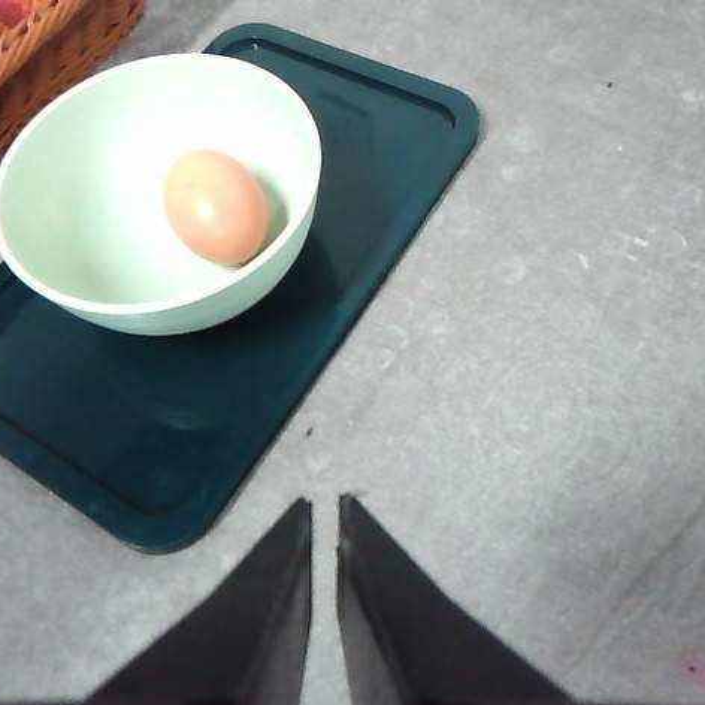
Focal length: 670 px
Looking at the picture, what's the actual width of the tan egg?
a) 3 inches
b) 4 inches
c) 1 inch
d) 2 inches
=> d
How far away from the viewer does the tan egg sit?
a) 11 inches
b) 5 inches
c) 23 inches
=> a
